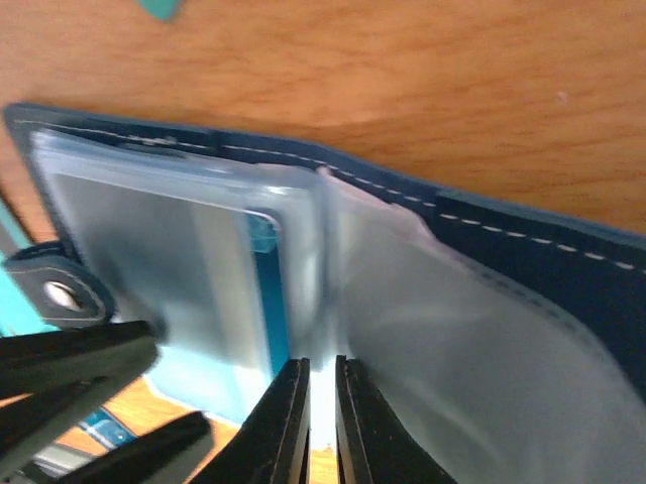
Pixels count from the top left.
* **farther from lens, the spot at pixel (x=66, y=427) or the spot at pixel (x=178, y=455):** The spot at pixel (x=66, y=427)
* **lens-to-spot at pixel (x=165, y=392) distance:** 5.2 inches
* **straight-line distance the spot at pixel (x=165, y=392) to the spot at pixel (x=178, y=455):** 2.2 inches
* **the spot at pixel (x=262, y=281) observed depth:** 3.3 inches
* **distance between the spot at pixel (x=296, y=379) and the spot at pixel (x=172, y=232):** 1.6 inches
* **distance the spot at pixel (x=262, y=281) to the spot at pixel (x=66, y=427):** 2.8 inches
